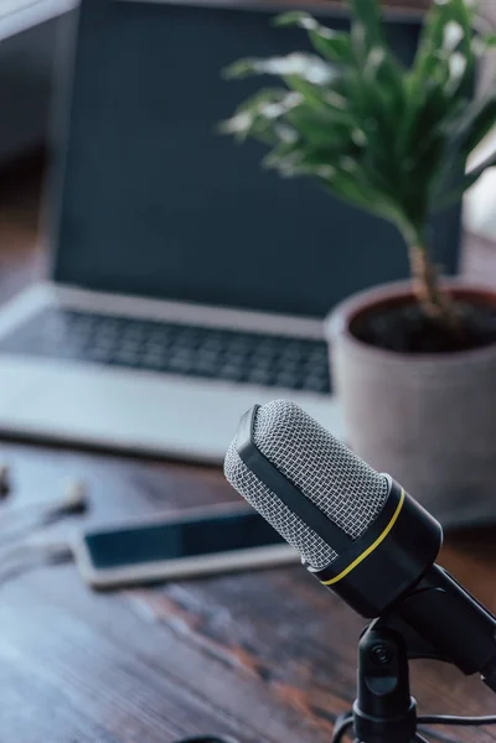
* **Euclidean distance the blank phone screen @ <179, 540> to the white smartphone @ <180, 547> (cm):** 0.5
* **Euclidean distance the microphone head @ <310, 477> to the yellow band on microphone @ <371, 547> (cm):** 4.1
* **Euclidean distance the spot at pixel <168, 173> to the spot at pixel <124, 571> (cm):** 43.8
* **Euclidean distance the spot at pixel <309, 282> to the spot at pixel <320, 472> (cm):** 58.3
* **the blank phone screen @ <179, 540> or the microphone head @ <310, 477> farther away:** blank phone screen
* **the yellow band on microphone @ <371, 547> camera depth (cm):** 82.0
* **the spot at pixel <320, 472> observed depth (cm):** 81.5
